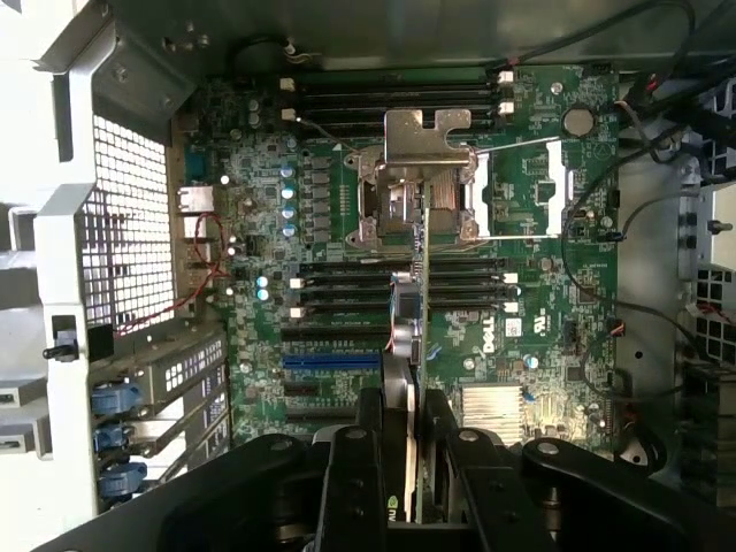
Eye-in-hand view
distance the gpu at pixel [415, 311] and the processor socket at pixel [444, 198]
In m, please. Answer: Straight line: 0.182 metres.
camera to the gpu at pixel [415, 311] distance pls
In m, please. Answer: 0.154 metres or so.
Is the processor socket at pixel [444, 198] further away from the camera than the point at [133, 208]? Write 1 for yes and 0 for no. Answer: 1
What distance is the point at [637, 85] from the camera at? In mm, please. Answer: About 289 millimetres from the camera.
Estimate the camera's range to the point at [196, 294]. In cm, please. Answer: Depth: 31.4 centimetres.
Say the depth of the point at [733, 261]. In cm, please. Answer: Maybe 23.4 centimetres.
